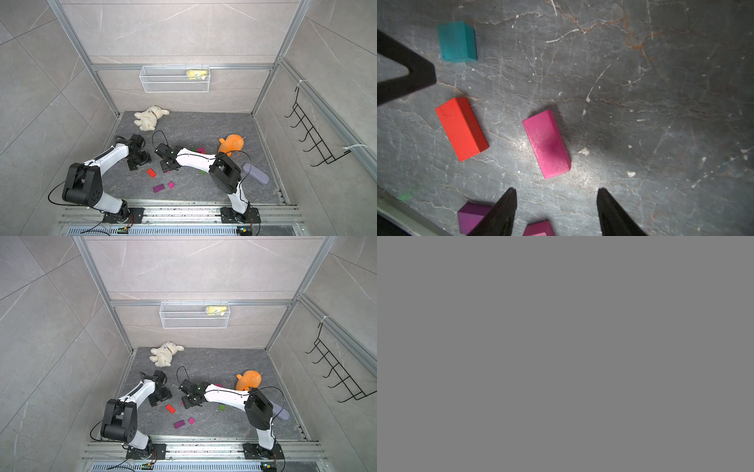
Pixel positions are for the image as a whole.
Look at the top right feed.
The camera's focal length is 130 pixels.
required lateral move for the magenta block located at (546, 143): Left
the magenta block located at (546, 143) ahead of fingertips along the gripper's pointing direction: 42 mm
